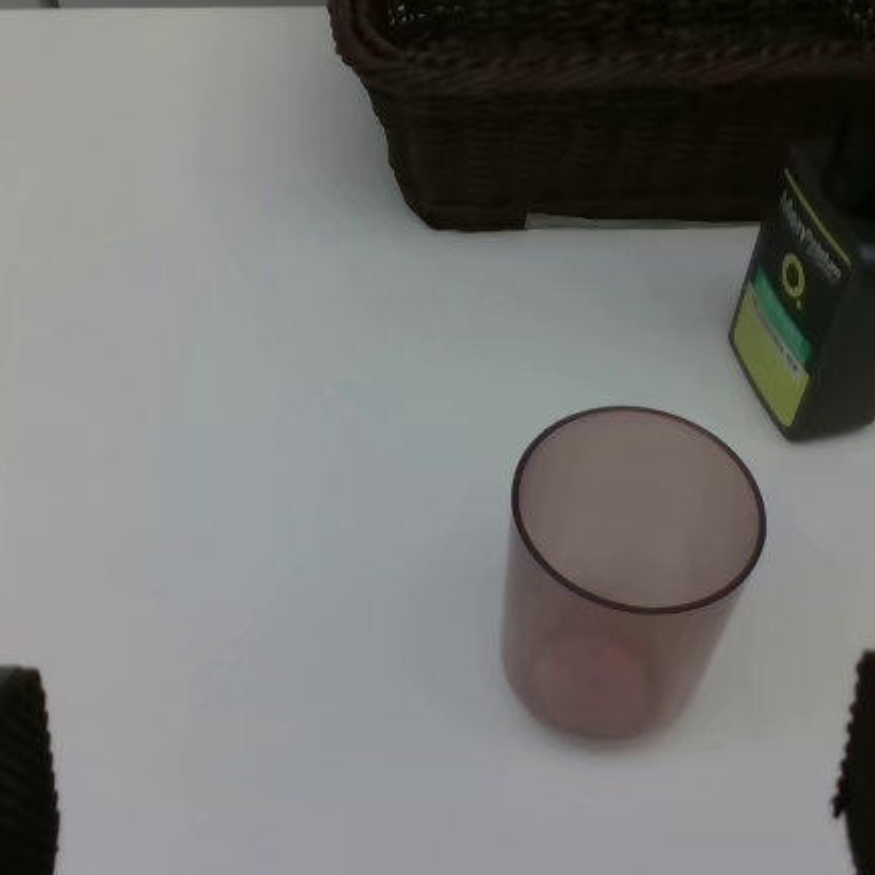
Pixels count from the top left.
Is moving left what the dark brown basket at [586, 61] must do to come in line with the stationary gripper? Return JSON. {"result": true}
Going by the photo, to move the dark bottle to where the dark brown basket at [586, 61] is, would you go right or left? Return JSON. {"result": "left"}
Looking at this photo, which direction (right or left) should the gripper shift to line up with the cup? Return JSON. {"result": "right"}
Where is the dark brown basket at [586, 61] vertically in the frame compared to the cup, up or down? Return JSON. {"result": "up"}
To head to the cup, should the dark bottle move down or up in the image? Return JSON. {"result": "down"}
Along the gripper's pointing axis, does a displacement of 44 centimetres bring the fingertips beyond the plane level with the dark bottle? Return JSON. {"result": true}
